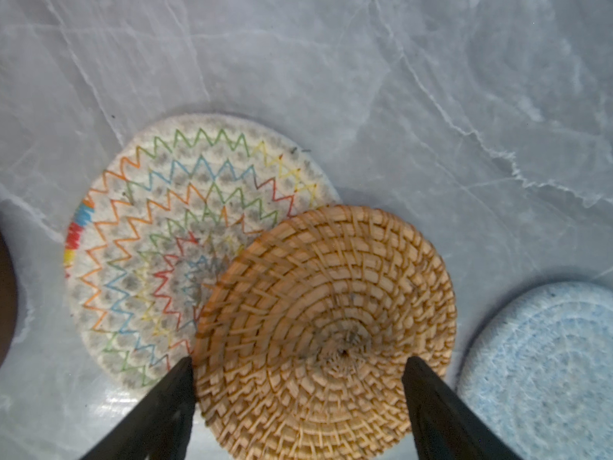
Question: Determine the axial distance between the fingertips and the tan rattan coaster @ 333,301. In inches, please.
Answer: 0.5 inches

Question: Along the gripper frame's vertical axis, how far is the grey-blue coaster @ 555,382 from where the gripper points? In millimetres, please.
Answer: 30 millimetres down

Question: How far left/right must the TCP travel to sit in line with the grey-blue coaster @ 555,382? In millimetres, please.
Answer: 119 millimetres right

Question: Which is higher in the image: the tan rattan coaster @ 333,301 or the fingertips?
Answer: the tan rattan coaster @ 333,301

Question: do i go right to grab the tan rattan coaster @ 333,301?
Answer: yep

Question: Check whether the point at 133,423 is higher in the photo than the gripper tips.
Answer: nope

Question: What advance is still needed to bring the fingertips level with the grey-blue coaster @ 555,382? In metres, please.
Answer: 0.014 metres

